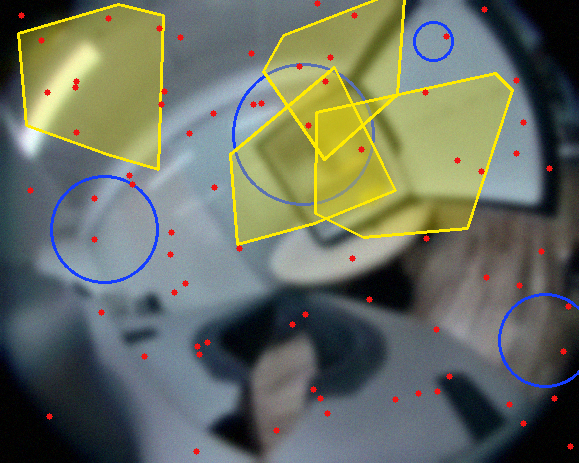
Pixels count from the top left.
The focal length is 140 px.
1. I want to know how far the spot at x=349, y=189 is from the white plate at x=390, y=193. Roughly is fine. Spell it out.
two hundred five millimetres
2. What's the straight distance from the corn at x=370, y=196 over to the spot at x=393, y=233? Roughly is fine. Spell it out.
one hundred seventy-one millimetres
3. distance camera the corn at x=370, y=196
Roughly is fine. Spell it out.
four hundred sixty-two millimetres
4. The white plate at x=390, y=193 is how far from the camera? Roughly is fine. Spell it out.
four hundred forty millimetres
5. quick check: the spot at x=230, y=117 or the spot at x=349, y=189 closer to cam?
the spot at x=349, y=189
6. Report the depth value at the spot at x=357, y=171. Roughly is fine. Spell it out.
five hundred seventy-seven millimetres
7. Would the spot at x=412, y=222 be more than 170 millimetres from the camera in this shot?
yes
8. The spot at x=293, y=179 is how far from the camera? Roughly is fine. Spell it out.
five hundred seventy-two millimetres
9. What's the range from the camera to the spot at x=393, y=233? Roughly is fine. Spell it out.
three hundred fifty-eight millimetres
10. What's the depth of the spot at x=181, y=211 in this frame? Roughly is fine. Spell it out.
one thousand two hundred seventy-eight millimetres
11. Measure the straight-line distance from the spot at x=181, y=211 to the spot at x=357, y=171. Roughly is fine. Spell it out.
one thousand six hundred eighty-two millimetres
